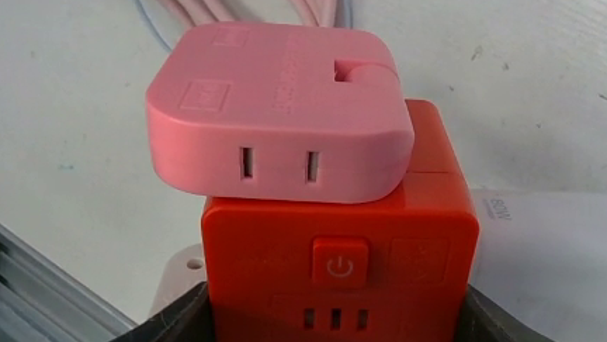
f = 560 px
In this image, is the plug seen at x=266, y=111 narrower than 10 centimetres? (yes/no)
yes
